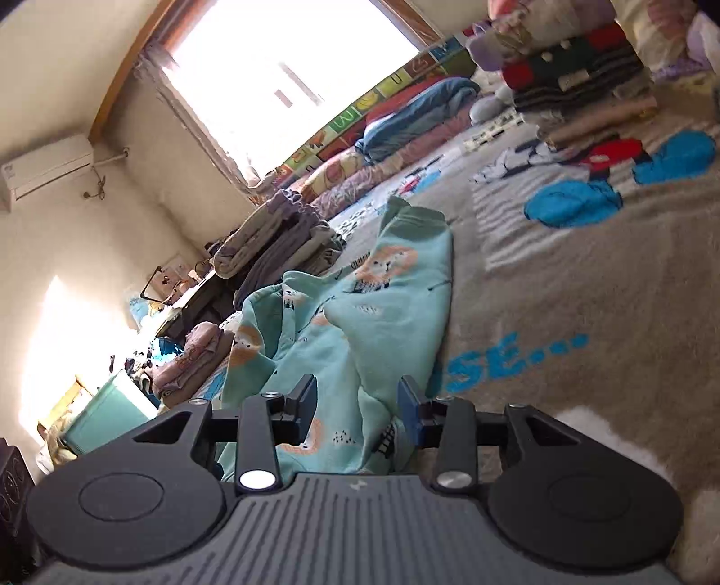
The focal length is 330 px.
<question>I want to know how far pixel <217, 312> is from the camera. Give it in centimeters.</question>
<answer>234 cm</answer>
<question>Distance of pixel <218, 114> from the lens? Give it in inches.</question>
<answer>70 in</answer>
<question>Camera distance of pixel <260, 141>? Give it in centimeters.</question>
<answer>184 cm</answer>
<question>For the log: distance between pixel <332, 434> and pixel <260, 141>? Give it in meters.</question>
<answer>2.04 m</answer>
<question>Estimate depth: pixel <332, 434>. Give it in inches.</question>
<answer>8 in</answer>
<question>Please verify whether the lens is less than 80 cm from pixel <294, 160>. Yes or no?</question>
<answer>no</answer>
